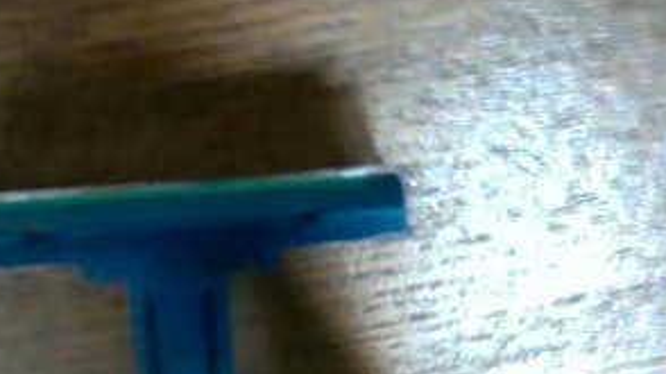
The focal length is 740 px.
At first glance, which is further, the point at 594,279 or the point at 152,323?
the point at 594,279

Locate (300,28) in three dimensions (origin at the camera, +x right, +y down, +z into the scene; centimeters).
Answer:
(-0.3, -1.4, 6.6)

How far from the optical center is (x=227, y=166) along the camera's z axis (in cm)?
7.2

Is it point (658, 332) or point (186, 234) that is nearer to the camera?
point (186, 234)

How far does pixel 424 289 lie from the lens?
85 mm

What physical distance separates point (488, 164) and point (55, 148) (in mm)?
43

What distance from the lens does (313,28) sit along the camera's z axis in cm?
6.6

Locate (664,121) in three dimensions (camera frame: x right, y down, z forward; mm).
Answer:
(33, -7, 78)

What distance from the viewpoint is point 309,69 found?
6.8cm

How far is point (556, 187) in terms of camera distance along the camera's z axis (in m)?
0.080

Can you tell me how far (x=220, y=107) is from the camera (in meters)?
0.068

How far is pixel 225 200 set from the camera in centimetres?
6.2

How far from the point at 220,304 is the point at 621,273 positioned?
0.159ft

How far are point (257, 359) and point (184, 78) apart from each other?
3.7 cm

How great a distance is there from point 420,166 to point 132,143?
29 millimetres

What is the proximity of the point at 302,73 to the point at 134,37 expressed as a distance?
16mm

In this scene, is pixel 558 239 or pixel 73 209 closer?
pixel 73 209

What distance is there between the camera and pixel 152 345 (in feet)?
0.219

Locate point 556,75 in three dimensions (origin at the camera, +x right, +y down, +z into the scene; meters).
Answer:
(0.021, -0.010, 0.073)

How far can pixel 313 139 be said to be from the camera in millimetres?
72
